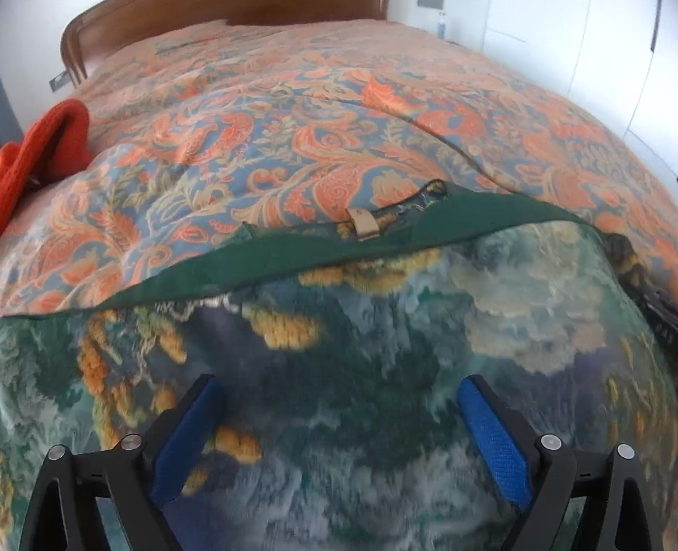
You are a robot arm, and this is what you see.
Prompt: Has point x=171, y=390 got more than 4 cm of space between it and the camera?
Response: Yes.

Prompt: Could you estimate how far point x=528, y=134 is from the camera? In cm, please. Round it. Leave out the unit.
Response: 31

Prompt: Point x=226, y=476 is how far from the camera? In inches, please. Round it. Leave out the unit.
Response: 3

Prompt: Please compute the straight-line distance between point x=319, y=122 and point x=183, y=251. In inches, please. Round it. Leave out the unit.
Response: 8

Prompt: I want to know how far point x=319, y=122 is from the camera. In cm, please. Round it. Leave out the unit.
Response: 30

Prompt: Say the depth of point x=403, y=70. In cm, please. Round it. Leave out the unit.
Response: 47

